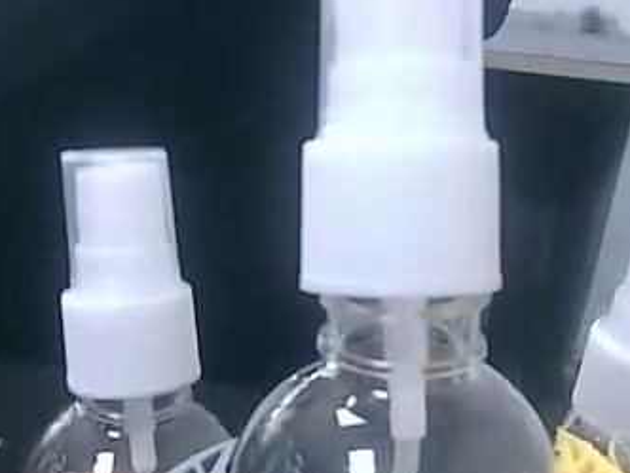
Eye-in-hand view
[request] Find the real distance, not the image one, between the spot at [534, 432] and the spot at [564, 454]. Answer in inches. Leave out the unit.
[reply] 0.4
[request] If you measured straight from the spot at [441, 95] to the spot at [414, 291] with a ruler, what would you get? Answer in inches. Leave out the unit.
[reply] 1.0
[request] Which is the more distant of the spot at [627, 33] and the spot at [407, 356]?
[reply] spot at [627, 33]
